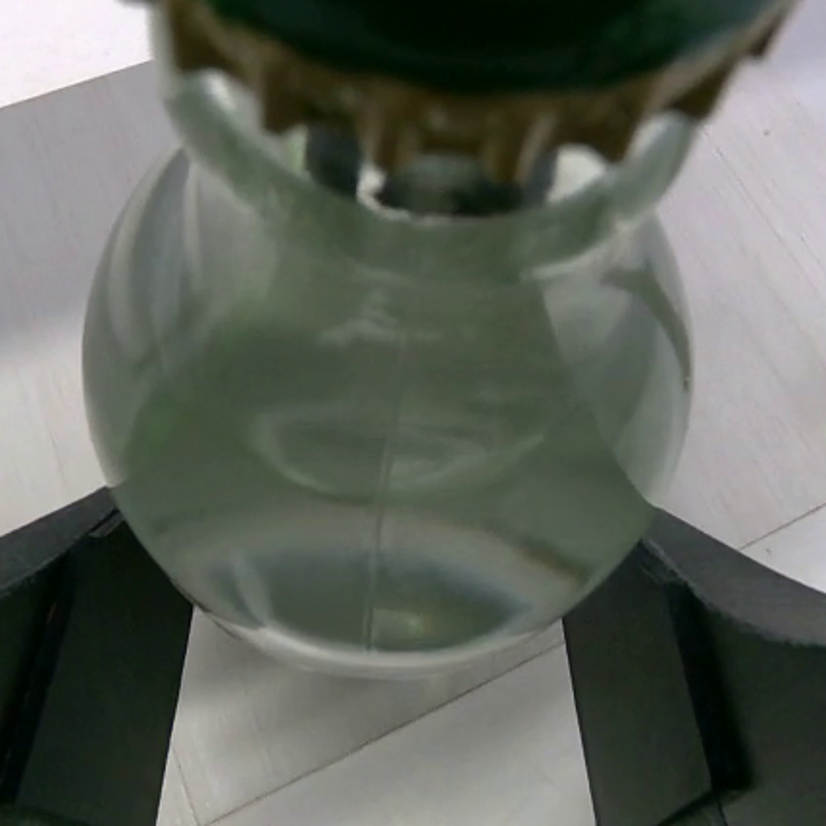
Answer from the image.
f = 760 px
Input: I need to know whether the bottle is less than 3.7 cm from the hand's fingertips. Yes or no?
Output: No
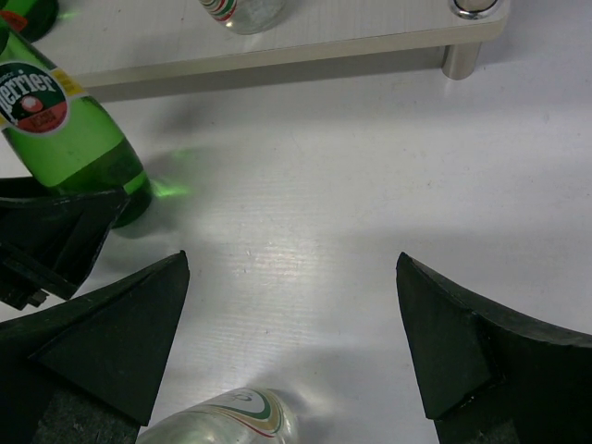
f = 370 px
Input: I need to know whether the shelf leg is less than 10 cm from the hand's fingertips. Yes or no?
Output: No
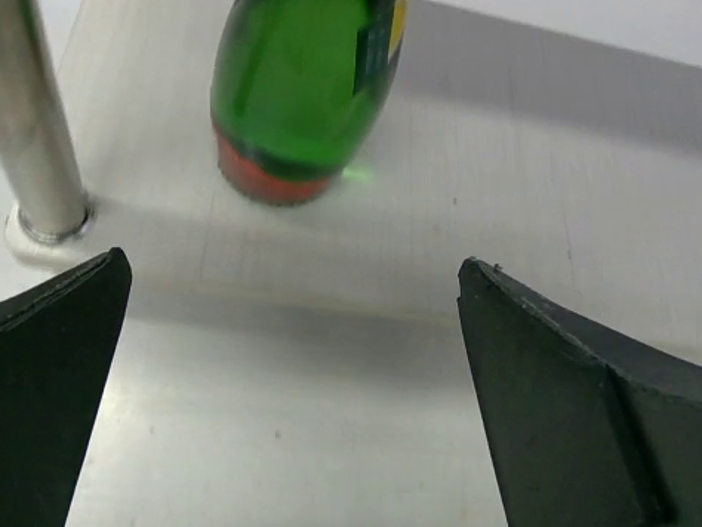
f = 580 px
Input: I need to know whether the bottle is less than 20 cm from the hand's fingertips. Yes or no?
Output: Yes
